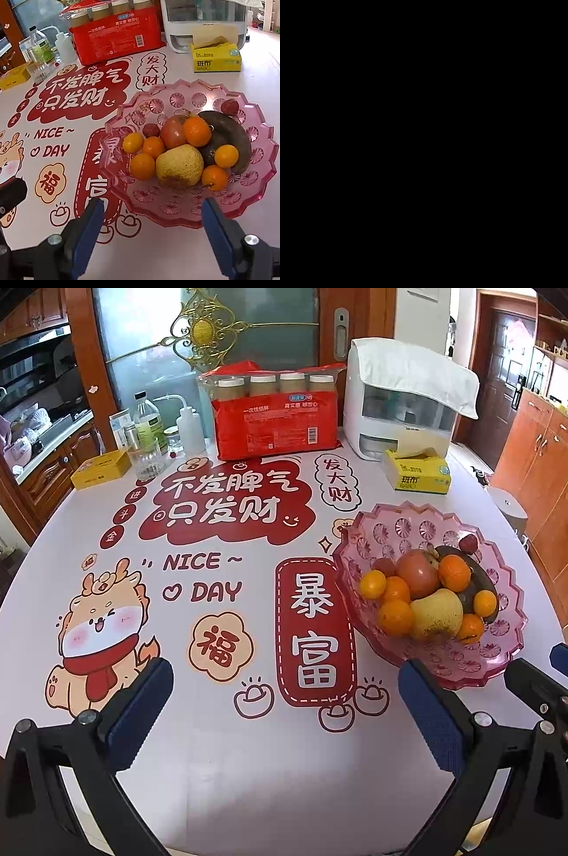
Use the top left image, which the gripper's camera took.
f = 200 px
### For this image, determine the depth of the yellow pear at (179,165).
25.8 centimeters

### Could a parallel gripper set to 10 centimeters close around the yellow pear at (179,165)? (Y/N)
Y

### Estimate the camera's range to the reddish apple at (173,131).
31.1 centimeters

